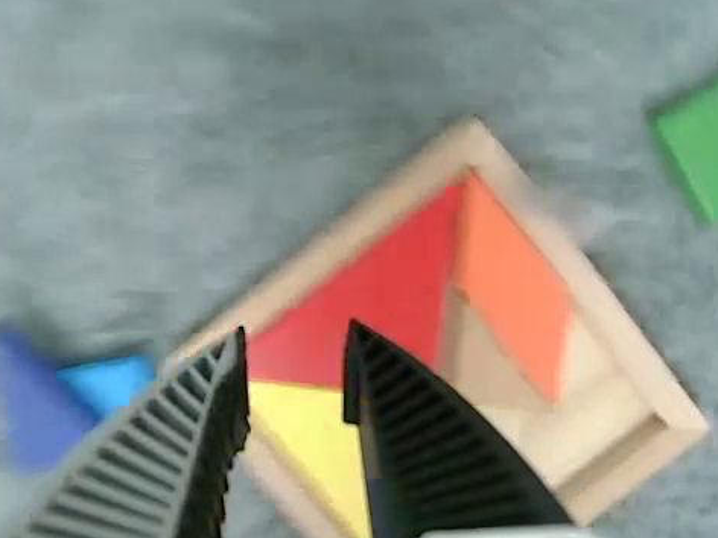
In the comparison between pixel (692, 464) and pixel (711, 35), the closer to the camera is pixel (711, 35).
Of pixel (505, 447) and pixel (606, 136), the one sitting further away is pixel (606, 136).
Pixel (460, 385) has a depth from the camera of 20.0 cm.
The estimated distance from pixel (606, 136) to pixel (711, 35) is 3.6 cm.
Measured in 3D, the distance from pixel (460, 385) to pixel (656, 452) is 6.4 cm.
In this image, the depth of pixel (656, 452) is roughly 21.4 cm.
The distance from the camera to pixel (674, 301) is 20.4 cm.
